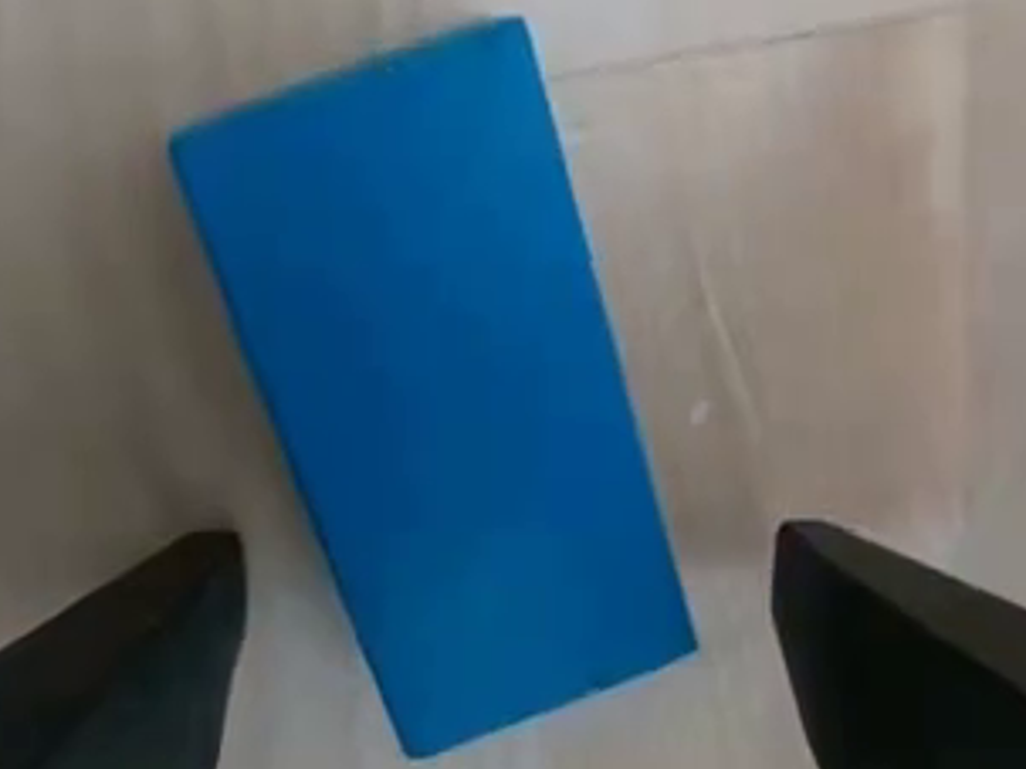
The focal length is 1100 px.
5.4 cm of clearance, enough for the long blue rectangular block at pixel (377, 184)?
yes
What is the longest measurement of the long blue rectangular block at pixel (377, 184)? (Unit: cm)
5.6 cm
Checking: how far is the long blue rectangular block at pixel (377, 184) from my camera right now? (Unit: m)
0.083 m
